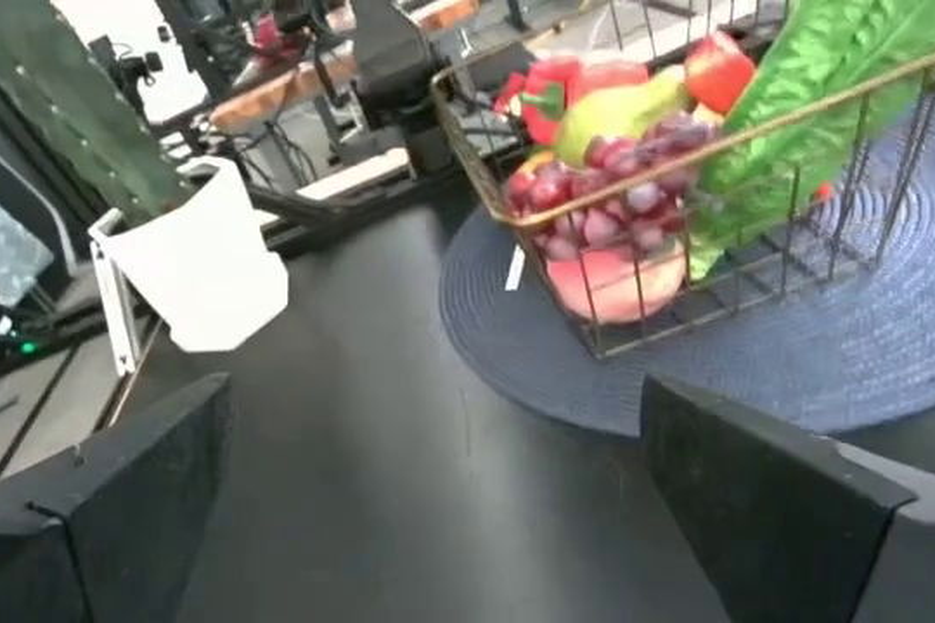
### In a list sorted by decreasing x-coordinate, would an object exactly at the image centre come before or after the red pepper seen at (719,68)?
after

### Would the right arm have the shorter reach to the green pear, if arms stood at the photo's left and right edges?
yes

